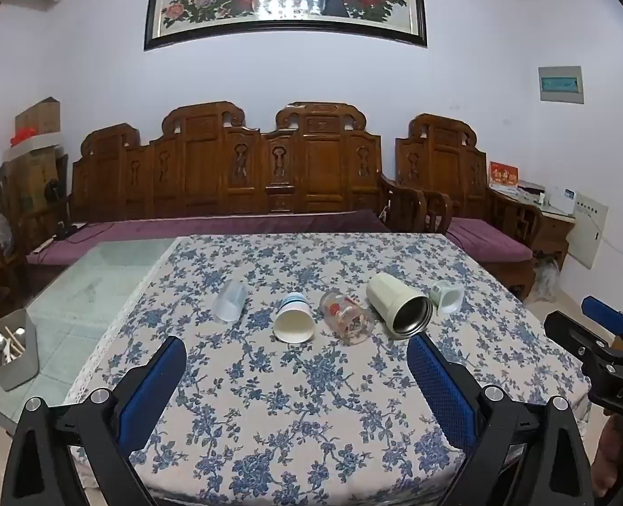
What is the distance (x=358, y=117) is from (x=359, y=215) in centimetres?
59.3

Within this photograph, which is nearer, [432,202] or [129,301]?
[129,301]

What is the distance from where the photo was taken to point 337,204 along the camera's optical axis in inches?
62.09

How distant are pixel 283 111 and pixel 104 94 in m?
1.290

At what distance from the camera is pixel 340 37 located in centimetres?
128.8

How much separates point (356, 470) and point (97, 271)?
855 millimetres

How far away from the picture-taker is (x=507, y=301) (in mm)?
583

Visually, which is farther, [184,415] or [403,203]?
[403,203]

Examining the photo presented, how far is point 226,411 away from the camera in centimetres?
32.6

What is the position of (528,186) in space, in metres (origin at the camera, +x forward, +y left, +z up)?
(1.552, -1.643, 0.507)

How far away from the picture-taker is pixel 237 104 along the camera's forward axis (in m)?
1.416

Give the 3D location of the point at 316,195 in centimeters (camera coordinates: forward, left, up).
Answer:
(155.8, -3.2, 32.7)

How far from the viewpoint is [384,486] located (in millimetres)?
231

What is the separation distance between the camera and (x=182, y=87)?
1.330m

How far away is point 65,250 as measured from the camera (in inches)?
39.98

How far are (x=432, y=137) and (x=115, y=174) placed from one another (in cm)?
205.9

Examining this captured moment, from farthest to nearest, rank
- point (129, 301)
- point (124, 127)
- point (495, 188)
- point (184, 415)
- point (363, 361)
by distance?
point (495, 188), point (124, 127), point (129, 301), point (363, 361), point (184, 415)

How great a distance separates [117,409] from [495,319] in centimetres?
67.5

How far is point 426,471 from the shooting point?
0.793 feet

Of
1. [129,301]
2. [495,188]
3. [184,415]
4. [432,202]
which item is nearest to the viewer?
[184,415]

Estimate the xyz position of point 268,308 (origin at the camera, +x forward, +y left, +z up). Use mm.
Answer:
(559, 88, -115)

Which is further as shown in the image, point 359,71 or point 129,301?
point 359,71

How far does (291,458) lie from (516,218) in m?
1.698
